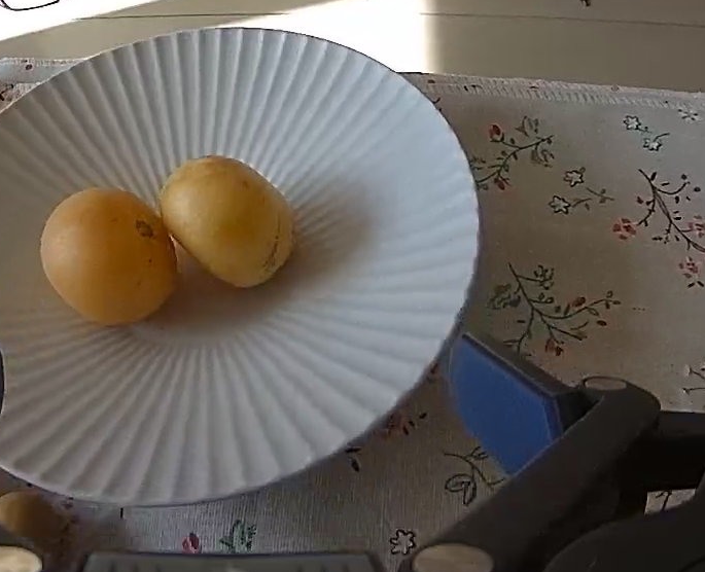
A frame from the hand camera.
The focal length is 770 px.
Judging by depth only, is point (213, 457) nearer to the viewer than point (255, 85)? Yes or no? Yes
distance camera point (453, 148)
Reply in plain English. Somewhere near 11 inches.
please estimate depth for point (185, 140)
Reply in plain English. Looks like 12 inches.
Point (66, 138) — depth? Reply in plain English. Depth: 12 inches.
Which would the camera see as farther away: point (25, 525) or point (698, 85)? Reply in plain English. Point (698, 85) is the farther one.
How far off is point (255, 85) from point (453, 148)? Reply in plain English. Looks like 4 inches.
